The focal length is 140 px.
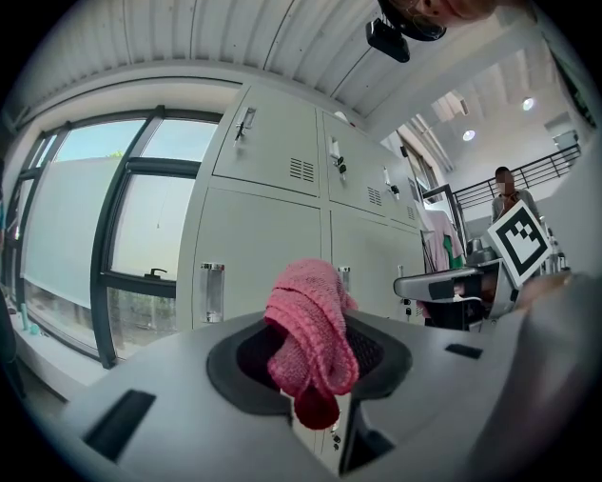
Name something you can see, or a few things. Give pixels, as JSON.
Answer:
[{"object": "person", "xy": [510, 193]}, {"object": "cloth", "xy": [308, 337]}]

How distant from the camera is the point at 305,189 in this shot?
35.1 centimetres

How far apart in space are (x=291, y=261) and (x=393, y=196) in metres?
0.54

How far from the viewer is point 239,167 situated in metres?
0.29

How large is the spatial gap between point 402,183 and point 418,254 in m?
0.38

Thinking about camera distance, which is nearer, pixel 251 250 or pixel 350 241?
pixel 251 250

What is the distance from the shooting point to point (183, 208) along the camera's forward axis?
0.78m

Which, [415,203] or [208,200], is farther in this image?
[415,203]

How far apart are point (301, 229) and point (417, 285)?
9.64 inches

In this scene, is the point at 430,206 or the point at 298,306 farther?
the point at 430,206

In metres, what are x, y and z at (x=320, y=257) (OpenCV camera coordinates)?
(0.045, 0.039, 0.333)

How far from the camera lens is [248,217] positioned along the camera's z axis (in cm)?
28.0

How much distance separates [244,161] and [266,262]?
0.773ft

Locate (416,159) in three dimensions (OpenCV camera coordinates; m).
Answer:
(3.739, -2.652, 3.517)

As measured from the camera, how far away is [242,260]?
0.858ft

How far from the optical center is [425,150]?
336.6 centimetres

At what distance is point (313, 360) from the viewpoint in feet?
0.21

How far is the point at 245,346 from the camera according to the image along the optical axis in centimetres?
6.1
